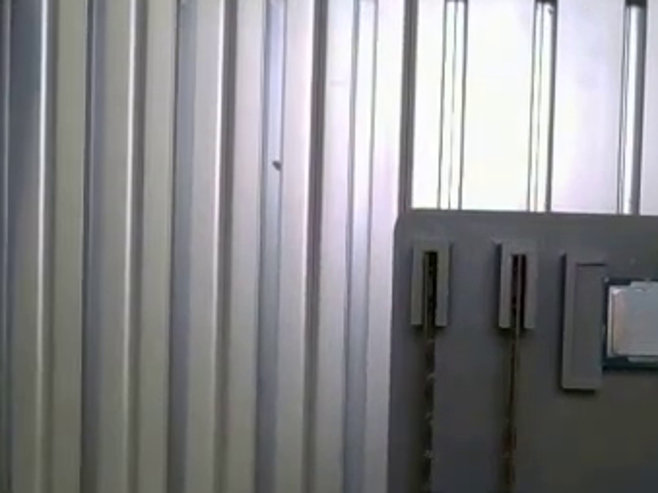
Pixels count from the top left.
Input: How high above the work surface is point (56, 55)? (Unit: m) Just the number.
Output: 0.000
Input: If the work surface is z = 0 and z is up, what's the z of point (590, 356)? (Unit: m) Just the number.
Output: 0.018
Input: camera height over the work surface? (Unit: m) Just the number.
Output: 0.340
